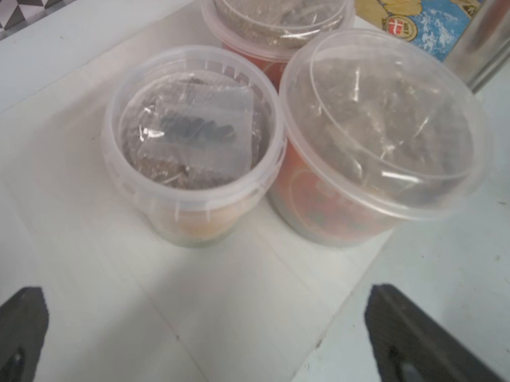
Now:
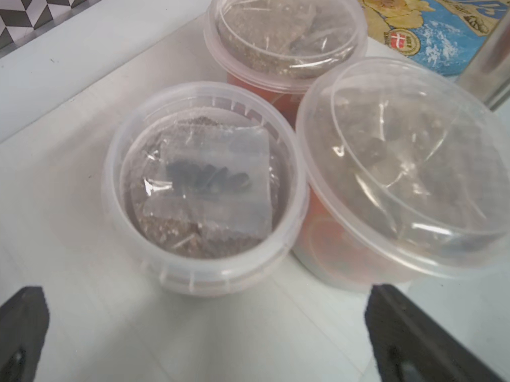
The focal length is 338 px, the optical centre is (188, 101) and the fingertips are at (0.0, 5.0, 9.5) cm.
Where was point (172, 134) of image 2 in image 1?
[167, 91]
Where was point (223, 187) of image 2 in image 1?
[210, 136]
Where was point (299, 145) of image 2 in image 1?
[280, 105]
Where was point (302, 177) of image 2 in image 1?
[280, 129]
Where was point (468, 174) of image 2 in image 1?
[434, 133]
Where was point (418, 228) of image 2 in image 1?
[386, 176]
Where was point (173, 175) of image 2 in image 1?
[166, 126]
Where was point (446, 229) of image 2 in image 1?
[410, 176]
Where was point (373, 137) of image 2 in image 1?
[349, 99]
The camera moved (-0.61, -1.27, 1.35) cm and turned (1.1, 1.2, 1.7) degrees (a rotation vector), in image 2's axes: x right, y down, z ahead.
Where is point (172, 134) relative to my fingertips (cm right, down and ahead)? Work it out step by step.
Match in image 1: (167, 91)
Lens distortion: small, but non-square pixels can throw off triangulation
Depth by eye: about 13.0 cm
Right of the camera = (x - centre x) * depth / focal length = (172 - 188) * 13.0 / 338 = -0.6 cm
Down from the camera = (y - centre y) * depth / focal length = (134 - 101) * 13.0 / 338 = 1.3 cm
Offset = (right, down, depth) - fingertips = (-0.6, 1.3, 13.0) - (0.0, 5.0, 9.5) = (-0.6, -3.7, 3.5) cm
Between the fingers? no
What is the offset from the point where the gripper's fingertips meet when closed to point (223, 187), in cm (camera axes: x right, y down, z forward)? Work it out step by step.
Match in image 1: (210, 136)
Lens distortion: small, but non-square pixels can throw off triangulation
Depth by eye: about 12.0 cm
Right of the camera: about 1.2 cm
Down from the camera: about 2.8 cm
Offset = (right, down, depth) - fingertips = (1.2, 2.8, 12.0) - (0.0, 5.0, 9.5) = (1.2, -2.2, 2.5) cm
Between the fingers? no
